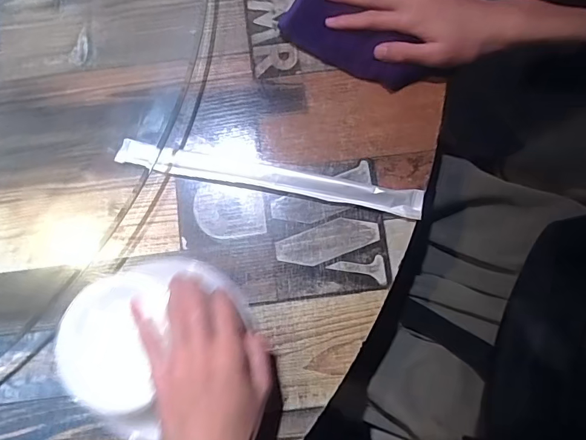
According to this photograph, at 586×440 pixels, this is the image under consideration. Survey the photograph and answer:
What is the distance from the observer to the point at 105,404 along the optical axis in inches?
13.85

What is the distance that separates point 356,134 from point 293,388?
263 mm

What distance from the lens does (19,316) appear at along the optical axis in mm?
419

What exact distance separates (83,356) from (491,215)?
0.49 meters

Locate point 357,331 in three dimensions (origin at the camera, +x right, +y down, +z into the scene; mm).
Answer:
(63, 108, 415)

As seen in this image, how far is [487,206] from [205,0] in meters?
0.43

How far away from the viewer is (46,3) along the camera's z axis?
1.586 feet

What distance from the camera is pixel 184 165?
442mm

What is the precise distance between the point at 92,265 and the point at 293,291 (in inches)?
7.97

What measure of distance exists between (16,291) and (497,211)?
56.1 centimetres

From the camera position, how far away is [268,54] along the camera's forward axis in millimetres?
469

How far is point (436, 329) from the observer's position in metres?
0.53

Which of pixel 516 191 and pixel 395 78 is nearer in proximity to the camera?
pixel 395 78

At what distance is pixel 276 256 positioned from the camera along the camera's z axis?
0.43 m

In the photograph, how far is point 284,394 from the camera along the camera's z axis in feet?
1.33

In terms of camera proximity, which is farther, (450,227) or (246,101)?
(450,227)

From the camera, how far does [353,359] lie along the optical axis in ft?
1.35

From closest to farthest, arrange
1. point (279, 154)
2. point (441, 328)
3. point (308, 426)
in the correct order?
point (308, 426) < point (279, 154) < point (441, 328)

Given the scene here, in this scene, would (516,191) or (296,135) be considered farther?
(516,191)

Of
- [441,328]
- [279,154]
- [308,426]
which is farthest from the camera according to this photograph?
[441,328]

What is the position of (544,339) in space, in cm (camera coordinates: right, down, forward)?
(25.5, 12.1, 43.3)

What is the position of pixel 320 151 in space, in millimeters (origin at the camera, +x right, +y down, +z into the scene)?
(29, -72, 449)

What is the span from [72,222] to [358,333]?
12.11 inches
